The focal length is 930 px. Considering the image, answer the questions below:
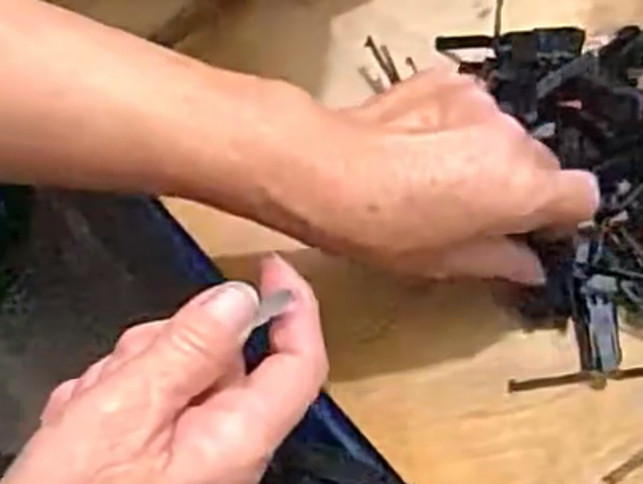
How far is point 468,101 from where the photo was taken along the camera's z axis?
1.195ft

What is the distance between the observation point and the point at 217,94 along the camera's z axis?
33.6 centimetres

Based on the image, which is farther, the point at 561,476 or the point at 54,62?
the point at 561,476

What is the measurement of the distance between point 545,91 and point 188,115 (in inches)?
7.52

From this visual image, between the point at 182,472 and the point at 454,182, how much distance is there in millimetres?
151

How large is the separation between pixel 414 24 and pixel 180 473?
31.2 cm

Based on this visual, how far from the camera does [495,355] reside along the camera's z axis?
42.0 centimetres

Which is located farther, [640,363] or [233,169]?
[640,363]

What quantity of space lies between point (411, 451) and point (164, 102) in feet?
0.61

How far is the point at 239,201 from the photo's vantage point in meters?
0.34

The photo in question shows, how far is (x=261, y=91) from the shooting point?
0.35m

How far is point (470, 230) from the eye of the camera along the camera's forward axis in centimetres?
35.3

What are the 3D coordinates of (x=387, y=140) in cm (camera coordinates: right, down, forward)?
(2.5, -3.8, 35.4)

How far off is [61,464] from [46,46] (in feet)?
0.45

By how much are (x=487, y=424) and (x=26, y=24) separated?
0.25 meters

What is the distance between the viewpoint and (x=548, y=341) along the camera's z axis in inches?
16.53

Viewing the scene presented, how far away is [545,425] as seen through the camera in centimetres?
40.9

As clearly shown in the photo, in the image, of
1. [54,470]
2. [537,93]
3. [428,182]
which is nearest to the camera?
[54,470]

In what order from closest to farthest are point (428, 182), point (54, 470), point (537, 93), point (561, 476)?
point (54, 470) → point (428, 182) → point (561, 476) → point (537, 93)

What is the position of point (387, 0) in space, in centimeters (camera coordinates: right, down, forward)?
(3.6, -12.9, 50.6)

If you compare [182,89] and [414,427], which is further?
[414,427]

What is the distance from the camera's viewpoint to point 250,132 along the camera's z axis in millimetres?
336

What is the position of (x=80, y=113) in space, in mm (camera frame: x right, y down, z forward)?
(-79, -42, 319)
